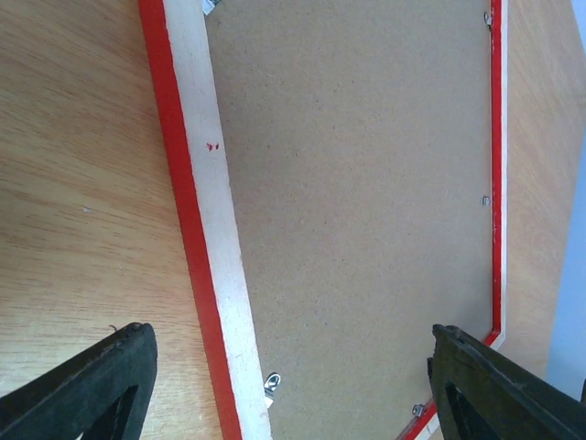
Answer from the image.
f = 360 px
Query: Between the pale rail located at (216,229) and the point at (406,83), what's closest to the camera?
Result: The pale rail located at (216,229) is the nearer one.
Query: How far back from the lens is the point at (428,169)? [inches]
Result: That's 10.7 in.
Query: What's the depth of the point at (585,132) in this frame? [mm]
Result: Around 700 mm.
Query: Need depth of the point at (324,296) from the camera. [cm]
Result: I'd estimate 20.6 cm.
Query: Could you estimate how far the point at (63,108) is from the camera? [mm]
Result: Depth: 120 mm.
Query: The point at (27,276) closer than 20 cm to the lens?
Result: yes
